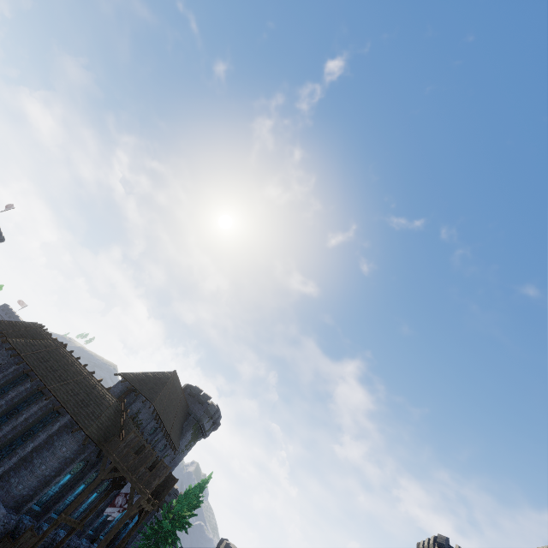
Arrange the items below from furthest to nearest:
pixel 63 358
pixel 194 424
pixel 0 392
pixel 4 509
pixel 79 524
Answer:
1. pixel 194 424
2. pixel 63 358
3. pixel 0 392
4. pixel 79 524
5. pixel 4 509

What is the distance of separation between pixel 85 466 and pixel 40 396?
7.47 meters

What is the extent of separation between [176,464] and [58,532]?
23186mm

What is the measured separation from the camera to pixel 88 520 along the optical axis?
27766 mm

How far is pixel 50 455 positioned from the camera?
2159 centimetres

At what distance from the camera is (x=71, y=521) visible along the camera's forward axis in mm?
21125

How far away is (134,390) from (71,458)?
1230 centimetres

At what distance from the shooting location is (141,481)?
72.1 ft

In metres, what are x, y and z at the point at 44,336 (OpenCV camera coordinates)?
(-29.49, 8.10, 35.28)

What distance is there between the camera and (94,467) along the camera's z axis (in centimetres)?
2506

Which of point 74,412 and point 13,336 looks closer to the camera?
point 74,412

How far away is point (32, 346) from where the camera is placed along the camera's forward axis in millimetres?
29438

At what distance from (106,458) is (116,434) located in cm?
182

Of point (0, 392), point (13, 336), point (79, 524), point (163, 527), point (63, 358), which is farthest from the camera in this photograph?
point (163, 527)

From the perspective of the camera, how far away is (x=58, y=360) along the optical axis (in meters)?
28.9

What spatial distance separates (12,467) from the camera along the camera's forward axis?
20797mm

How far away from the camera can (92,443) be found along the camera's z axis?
78.4 ft

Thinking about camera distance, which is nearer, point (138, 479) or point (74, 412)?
point (138, 479)

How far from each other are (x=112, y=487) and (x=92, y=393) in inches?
327

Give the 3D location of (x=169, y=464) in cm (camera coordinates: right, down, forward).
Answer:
(-1670, 3033, 4362)

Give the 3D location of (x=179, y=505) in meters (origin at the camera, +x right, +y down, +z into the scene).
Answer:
(-12.97, 31.75, 37.56)

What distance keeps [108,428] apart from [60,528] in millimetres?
9671

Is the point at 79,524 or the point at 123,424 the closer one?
the point at 79,524
